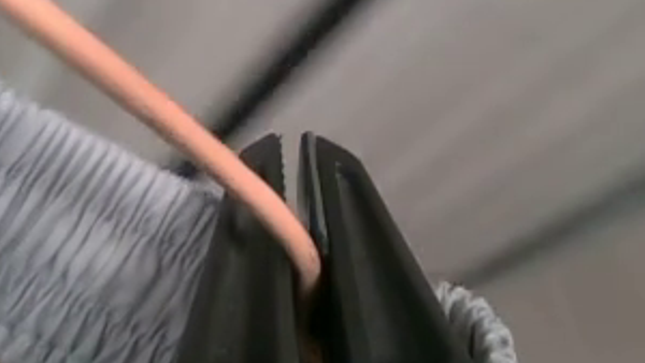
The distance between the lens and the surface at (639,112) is 1.24 meters.
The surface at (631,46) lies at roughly 1.13 meters from the camera.
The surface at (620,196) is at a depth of 1.36 meters.
